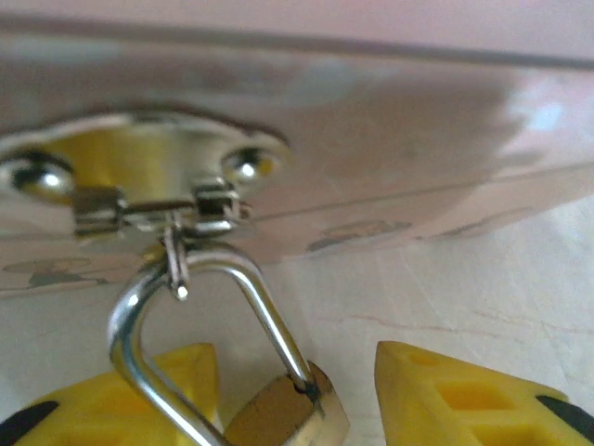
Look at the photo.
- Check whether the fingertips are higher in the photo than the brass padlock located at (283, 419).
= yes
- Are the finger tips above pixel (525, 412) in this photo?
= yes
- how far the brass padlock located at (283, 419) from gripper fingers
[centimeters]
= 1.8
